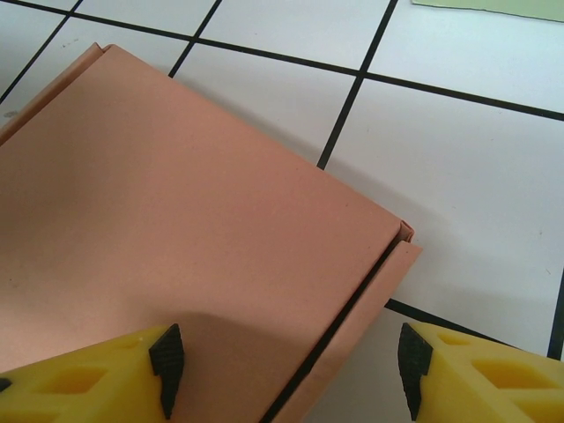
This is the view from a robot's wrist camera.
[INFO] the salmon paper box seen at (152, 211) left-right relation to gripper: left
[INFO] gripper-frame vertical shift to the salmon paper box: up by 0.9 inches
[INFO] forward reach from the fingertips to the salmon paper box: 1.3 inches
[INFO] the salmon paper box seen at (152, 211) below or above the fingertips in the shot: above
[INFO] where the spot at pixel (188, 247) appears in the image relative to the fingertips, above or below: above
